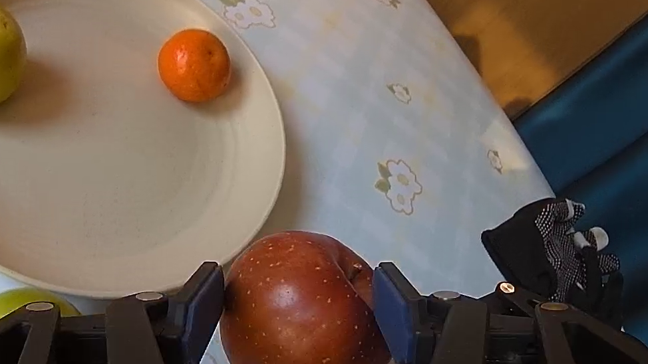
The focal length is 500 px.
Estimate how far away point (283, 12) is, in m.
0.37
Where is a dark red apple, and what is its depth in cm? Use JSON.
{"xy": [306, 315], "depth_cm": 13.8}
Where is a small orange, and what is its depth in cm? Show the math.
Position in the image: (194, 64)
Edges: (177, 32), (212, 100)
Span in pixels = √((212 − 177)² + (100 − 32)²) = 76 px
Real span ≈ 4.0 cm
Depth = focal length × real span / span in pixels = 500 × 4.0 / 76 = 26.3 cm
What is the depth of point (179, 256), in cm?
20.8
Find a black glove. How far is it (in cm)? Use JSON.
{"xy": [552, 259], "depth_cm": 35.9}
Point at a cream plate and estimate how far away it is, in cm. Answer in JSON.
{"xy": [93, 212], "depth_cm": 20.3}
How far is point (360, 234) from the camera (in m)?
0.29
